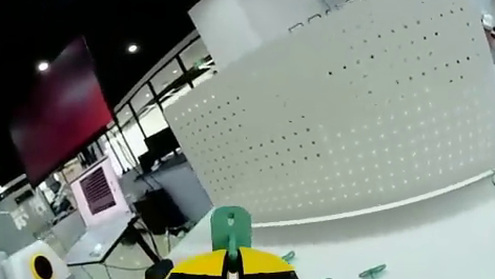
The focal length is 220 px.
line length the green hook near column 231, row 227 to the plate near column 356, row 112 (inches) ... 12
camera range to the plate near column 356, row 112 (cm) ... 33
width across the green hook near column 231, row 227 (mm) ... 25
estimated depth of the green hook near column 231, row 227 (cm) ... 13
